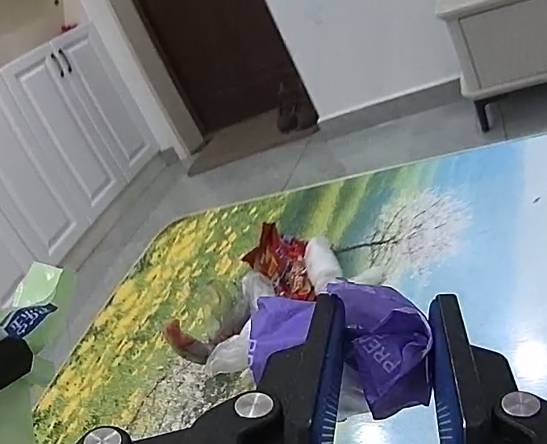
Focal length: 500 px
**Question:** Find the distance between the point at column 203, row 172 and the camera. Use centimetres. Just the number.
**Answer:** 239

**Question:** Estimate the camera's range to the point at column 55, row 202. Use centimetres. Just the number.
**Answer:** 213

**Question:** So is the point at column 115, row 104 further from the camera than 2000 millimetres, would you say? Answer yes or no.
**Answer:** Yes.

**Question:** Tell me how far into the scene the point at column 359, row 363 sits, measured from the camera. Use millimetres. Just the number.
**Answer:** 114

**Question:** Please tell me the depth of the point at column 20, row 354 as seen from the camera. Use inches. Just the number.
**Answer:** 8

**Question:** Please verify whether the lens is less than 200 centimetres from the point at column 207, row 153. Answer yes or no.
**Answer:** No.

